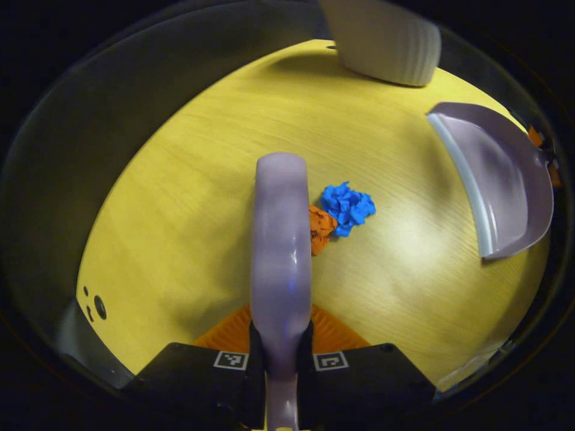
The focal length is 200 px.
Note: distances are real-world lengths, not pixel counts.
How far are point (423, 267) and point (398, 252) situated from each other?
3.3cm

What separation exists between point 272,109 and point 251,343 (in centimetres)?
25.7

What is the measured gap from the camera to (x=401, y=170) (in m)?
0.16

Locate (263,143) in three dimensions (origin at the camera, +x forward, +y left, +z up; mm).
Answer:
(187, 25, 86)

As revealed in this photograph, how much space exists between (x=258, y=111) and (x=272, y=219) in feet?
0.57

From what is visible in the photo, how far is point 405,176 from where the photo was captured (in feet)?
0.52

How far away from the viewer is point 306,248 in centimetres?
11.4

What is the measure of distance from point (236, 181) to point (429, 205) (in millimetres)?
189

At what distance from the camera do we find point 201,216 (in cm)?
17.1

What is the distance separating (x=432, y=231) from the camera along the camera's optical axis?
0.455ft

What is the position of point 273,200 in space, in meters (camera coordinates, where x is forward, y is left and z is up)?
(0.120, 0.009, 0.011)

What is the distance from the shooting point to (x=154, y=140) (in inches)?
8.56

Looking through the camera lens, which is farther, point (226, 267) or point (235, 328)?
point (226, 267)

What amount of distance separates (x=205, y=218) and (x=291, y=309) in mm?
124

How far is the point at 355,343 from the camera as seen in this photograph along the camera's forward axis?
3.11 inches

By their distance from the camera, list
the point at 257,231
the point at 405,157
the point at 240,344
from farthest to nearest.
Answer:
the point at 405,157, the point at 257,231, the point at 240,344

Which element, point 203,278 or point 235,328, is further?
point 203,278

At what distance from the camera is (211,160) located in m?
0.19

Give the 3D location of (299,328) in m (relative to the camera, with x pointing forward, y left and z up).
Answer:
(0.095, -0.008, -0.075)

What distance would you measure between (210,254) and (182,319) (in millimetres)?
89

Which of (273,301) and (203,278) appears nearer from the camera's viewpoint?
(273,301)

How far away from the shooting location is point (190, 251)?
164 millimetres

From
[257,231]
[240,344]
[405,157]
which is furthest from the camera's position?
[405,157]
